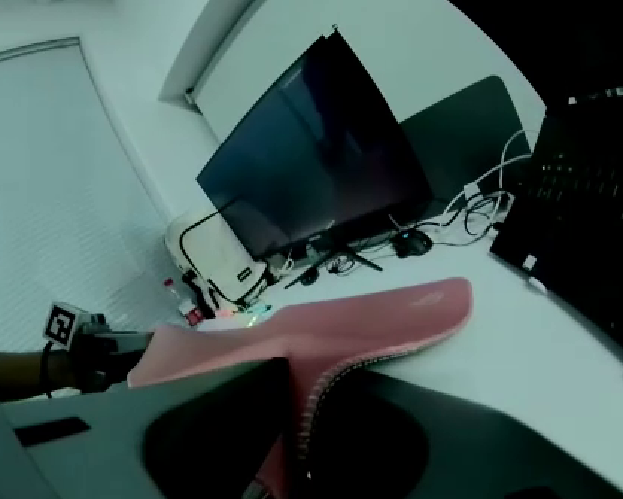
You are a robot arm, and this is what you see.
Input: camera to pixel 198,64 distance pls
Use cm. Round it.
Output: Around 79 centimetres
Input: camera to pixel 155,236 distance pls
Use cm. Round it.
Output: Around 76 centimetres
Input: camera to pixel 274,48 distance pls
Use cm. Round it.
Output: Around 66 centimetres
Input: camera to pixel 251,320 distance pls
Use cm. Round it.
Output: Around 56 centimetres
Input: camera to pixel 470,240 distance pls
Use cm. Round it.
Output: Around 38 centimetres
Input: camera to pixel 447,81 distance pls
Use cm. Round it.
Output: Around 51 centimetres
